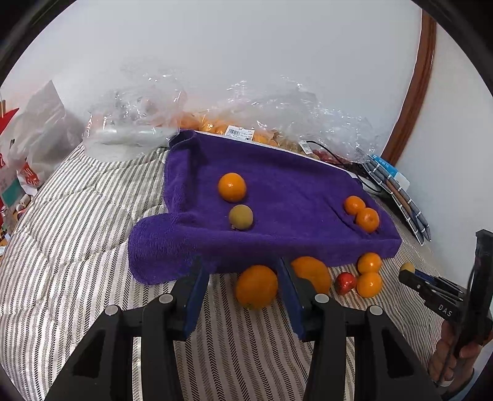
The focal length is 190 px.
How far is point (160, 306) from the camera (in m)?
0.07
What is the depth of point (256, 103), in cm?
39.7
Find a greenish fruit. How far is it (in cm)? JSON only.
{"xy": [241, 217], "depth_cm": 18.5}
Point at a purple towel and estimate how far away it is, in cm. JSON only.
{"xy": [293, 188], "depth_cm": 29.6}
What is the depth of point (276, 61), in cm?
35.0
